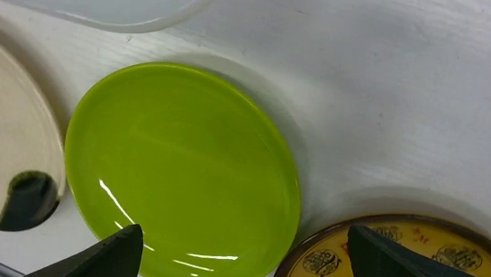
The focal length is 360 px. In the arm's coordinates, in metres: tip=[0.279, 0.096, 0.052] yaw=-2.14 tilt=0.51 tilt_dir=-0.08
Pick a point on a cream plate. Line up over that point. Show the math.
Cream plate: pixel (10, 167)
Where the gripper would land: (270, 180)
Error right in the picture ≈ -0.194 m
Error up in the picture ≈ -0.010 m, after correcting for the viewing angle (in raw pixels, the point is above the landing spot)
Picture right, in the arm's axes = (cos(yaw), sin(yaw)) = (cos(-2.14), sin(-2.14)) = (-0.539, -0.842)
Picture up, in the arm's axes = (-sin(yaw), cos(yaw)) = (0.842, -0.539)
Move = error right × picture right + error up × picture up = -0.194 × (-0.539, -0.842) + (-0.010) × (0.842, -0.539) = (0.096, 0.169) m
Target = tip + move = (0.279, 0.096) + (0.096, 0.169) = (0.375, 0.265) m
Distance to move = √(0.096² + 0.169²) = 0.194 m
Lined up to begin with (within 0.02 m)? 0.194 ≥ 0.02, so no
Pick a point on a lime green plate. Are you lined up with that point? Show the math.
Lime green plate: pixel (174, 153)
Where the gripper would land: (270, 180)
Error right in the picture ≈ -0.060 m
Error up in the picture ≈ 0.010 m
Picture right, in the arm's axes = (cos(yaw), sin(yaw)) = (cos(-2.14), sin(-2.14)) = (-0.539, -0.842)
Picture up, in the arm's axes = (-sin(yaw), cos(yaw)) = (0.842, -0.539)
Move = error right × picture right + error up × picture up = -0.060 × (-0.539, -0.842) + 0.010 × (0.842, -0.539) = (0.041, 0.045) m
Target = tip + move = (0.279, 0.096) + (0.041, 0.045) = (0.320, 0.141) m
Distance to move = √(0.041² + 0.045²) = 0.061 m
Lined up (within 0.02 m)? 0.061 ≥ 0.02, so no
